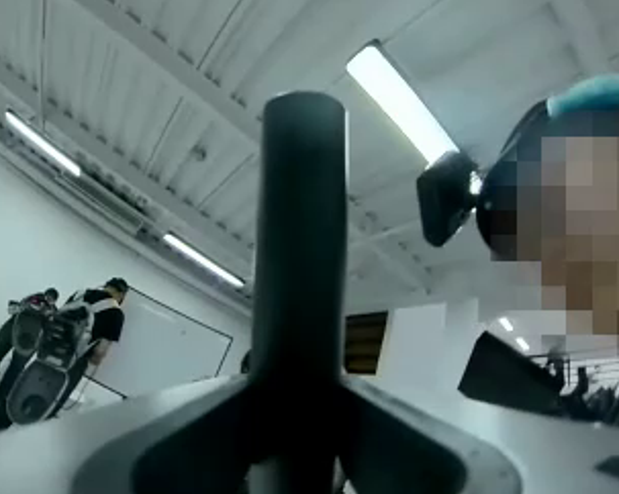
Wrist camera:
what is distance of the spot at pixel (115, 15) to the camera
1.38 m
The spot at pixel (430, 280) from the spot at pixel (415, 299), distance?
0.23 m
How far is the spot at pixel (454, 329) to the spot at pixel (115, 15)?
3.34 m
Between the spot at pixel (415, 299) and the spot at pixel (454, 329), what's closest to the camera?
the spot at pixel (454, 329)
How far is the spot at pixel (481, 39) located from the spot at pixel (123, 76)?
2.37 m
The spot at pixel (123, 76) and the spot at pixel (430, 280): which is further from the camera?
the spot at pixel (430, 280)
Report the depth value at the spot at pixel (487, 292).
2.40 m
